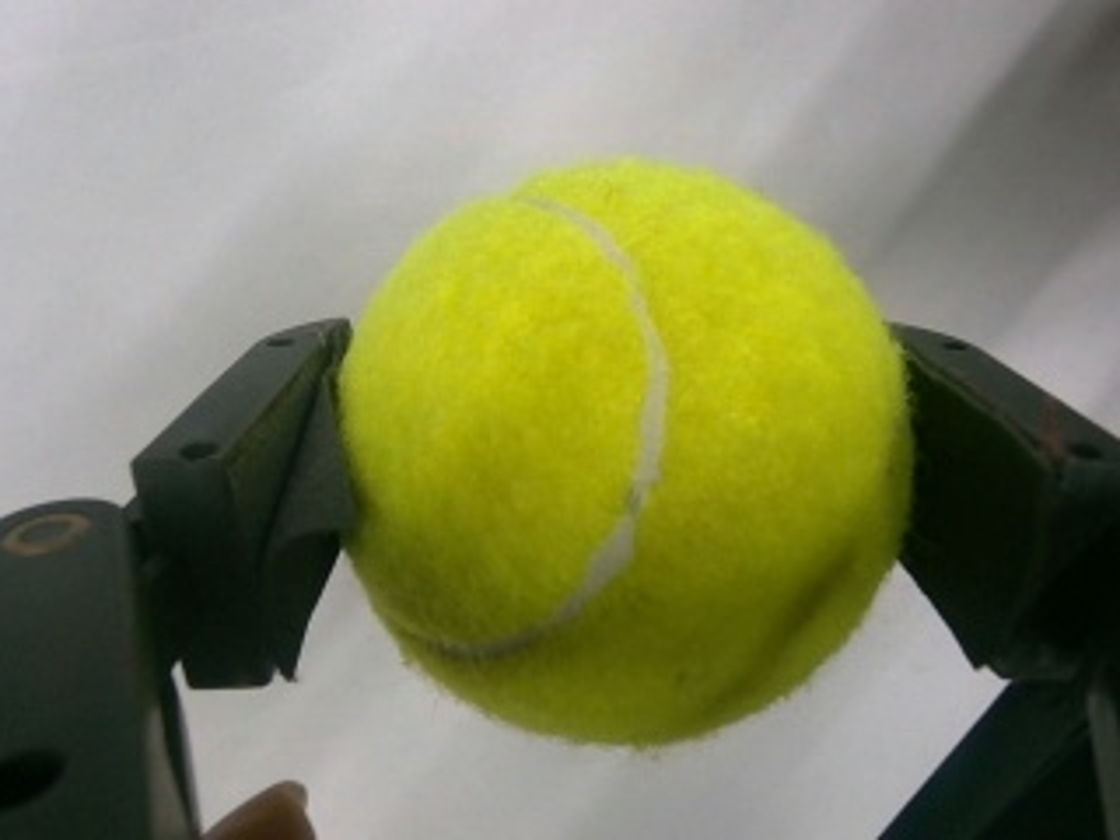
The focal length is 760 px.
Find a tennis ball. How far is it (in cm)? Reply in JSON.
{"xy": [624, 421], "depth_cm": 7.1}
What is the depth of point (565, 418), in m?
0.072
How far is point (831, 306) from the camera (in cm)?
8.0
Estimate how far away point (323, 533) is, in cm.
8.3
